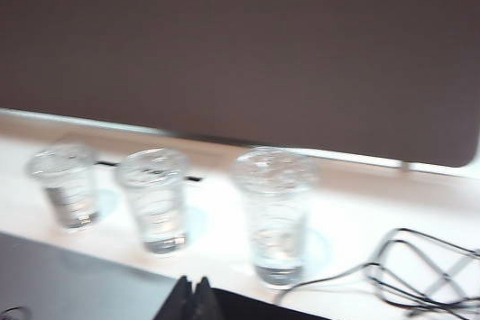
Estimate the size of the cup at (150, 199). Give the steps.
True span ≈ 13.5 cm
Edge pixels: (150, 250), (152, 149)
Span in the image = √((152 - 150)² + (250 - 149)²) = 101 px
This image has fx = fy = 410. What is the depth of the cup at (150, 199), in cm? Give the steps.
Depth = focal length · true span / span in the image = 410 · 13.5 / 101 = 54.8 cm
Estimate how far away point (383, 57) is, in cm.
62.0
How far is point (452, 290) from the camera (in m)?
0.469
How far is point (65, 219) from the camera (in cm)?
59.8
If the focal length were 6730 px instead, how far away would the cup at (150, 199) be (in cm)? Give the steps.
Depth = focal length · true span / span in the image = 6730 · 13.5 / 101 = 899.6 cm
